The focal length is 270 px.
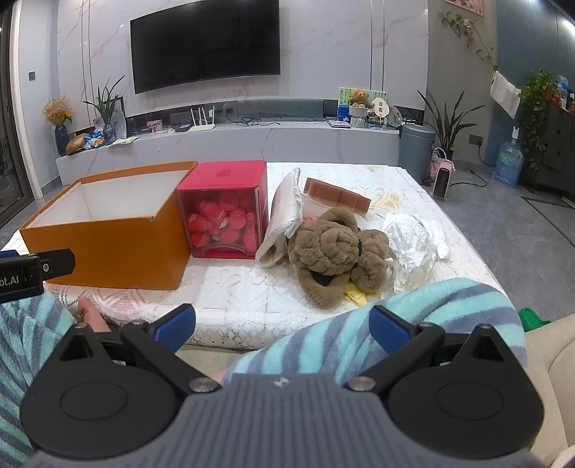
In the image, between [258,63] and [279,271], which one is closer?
[279,271]

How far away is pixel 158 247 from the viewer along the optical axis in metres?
0.305

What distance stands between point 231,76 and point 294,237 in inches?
71.10

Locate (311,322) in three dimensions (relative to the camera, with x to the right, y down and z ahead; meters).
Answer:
(0.031, 0.091, 0.304)

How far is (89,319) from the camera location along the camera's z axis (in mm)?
281

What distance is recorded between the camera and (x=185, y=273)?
37.2 centimetres

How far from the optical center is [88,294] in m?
0.323

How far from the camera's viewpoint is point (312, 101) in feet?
5.993

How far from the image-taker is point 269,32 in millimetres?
1429

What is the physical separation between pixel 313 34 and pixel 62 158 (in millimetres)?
2396

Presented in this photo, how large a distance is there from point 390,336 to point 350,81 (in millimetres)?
2073

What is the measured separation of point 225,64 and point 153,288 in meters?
1.825

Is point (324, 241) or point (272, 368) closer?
point (272, 368)

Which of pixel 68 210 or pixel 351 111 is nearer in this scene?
pixel 68 210

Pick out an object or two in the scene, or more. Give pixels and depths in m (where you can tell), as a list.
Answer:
- red-lidded clear cube (226, 212)
- brown plush toy (338, 252): 0.311 m
- brown sponge block (336, 196): 0.458 m
- crinkled clear plastic bag (413, 245)
- folded white cloth (284, 216): 0.335 m

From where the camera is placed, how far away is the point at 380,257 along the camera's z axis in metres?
0.325

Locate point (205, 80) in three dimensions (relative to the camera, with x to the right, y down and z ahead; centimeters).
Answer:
(-58.3, -118.7, 164.9)

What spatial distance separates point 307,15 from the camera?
140.8cm
